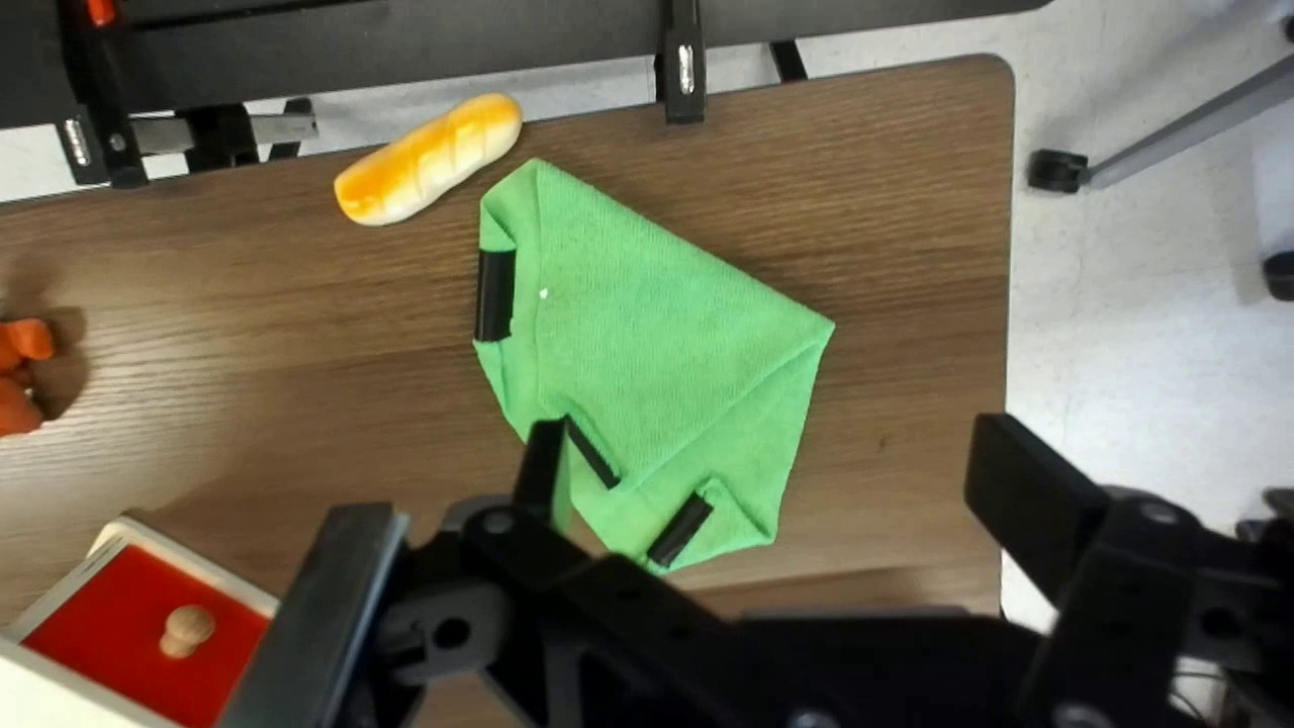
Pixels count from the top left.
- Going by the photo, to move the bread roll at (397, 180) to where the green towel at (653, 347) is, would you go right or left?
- Right
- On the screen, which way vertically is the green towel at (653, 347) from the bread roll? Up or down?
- Down
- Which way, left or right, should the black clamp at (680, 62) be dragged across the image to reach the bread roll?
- Left
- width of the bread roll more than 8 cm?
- No
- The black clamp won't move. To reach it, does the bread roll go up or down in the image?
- Up
